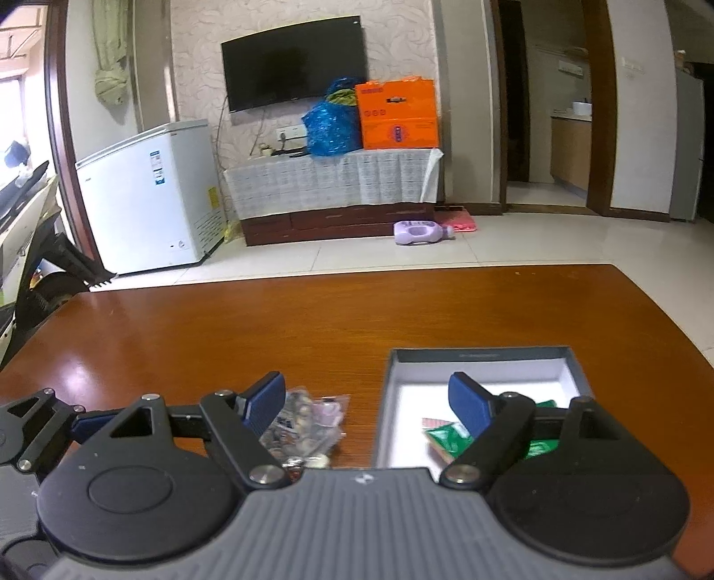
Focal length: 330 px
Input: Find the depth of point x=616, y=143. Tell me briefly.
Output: About 1.93 metres from the camera.
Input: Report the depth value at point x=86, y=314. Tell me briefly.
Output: Roughly 0.55 metres from the viewpoint.
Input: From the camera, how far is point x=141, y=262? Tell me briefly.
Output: Point x=141, y=262 sits about 2.03 metres away.
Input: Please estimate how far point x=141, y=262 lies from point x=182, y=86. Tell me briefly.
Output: It's about 1.45 metres.
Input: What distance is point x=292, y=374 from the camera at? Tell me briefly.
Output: About 0.38 metres from the camera.
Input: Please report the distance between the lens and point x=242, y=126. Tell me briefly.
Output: I'd estimate 2.17 metres.
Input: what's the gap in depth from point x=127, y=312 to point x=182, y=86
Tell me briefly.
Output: Around 1.40 metres, I think.
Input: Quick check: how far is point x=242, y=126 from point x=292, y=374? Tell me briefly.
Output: Close to 2.44 metres.
